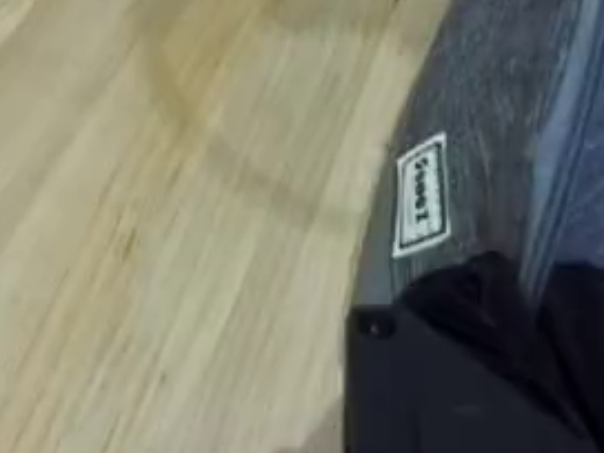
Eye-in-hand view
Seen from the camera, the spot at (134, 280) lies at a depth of 263 millimeters.
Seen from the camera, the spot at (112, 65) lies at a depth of 314 millimeters.
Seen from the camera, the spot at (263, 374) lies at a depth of 249 millimeters.
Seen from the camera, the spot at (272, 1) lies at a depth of 343 millimeters.
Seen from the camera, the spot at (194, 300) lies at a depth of 261 millimeters.
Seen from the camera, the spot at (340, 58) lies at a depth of 327 millimeters.
